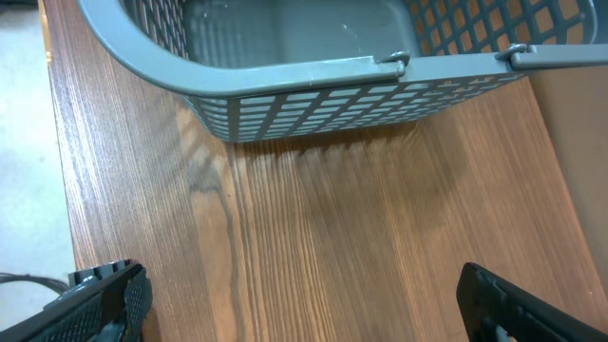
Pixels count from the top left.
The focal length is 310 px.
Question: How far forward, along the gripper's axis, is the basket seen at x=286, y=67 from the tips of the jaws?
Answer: 11.0 centimetres

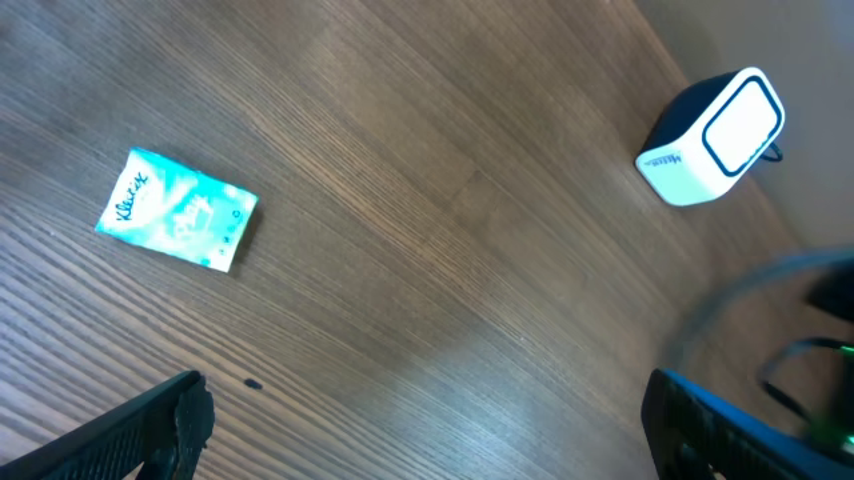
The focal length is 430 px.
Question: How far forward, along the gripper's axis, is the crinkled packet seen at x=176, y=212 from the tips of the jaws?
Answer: 16.2 centimetres

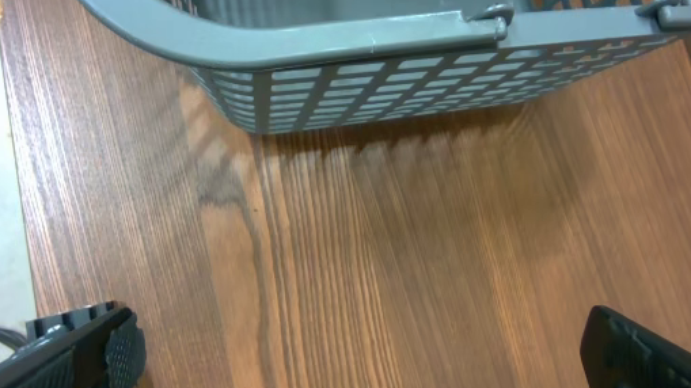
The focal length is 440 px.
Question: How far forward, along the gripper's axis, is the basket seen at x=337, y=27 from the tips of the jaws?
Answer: 11.0 centimetres

